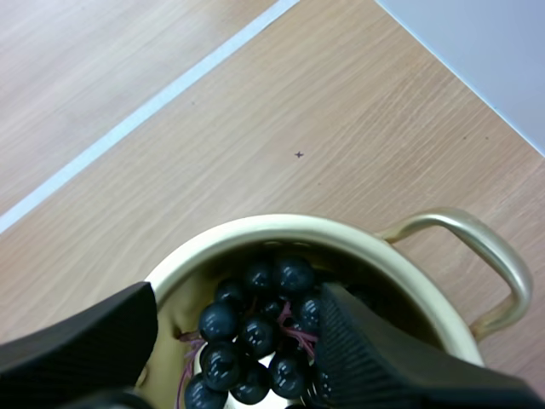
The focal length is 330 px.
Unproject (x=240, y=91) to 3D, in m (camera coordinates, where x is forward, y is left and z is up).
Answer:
(0.248, 0.026, 0.088)

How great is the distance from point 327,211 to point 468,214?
0.09m

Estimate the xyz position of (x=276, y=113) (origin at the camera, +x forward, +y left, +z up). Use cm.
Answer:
(24.0, -0.1, 6.8)

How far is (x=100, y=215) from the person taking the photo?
0.24 metres

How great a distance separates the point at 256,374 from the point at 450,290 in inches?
5.16

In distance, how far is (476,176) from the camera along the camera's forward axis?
0.21 metres

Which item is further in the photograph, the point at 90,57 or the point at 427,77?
the point at 90,57

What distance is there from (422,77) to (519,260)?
0.523 ft

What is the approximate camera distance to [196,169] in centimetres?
24.0

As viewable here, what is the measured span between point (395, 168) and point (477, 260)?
75 mm

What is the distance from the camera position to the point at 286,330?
14.4cm

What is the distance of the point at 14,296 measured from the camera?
240 mm

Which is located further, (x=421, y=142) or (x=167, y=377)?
(x=421, y=142)

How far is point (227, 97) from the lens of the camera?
248 mm

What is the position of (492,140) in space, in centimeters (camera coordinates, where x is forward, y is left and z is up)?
(21.2, -14.2, 4.4)

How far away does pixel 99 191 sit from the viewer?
0.813 ft

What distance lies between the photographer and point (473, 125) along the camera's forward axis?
21.6 cm

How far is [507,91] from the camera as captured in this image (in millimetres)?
214

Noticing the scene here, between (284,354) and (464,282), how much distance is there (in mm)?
127

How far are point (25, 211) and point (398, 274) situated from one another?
0.27 m

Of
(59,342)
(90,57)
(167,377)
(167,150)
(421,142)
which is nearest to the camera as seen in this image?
(59,342)

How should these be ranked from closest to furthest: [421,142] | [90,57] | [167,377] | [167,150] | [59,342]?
[59,342]
[167,377]
[421,142]
[167,150]
[90,57]

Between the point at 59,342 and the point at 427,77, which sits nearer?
the point at 59,342
